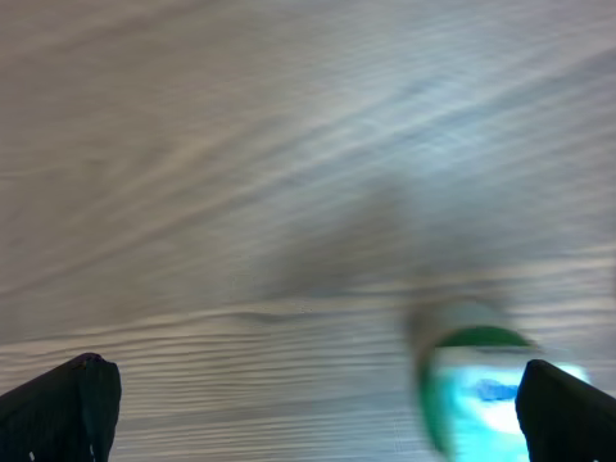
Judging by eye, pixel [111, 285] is 0.31 m from the camera.
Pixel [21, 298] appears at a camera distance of 0.33 m.
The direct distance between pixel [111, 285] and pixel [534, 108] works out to 0.31 m.
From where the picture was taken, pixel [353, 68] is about 0.26 m away.
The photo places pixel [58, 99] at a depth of 0.31 m.
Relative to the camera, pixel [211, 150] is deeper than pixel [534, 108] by 0.04 m.
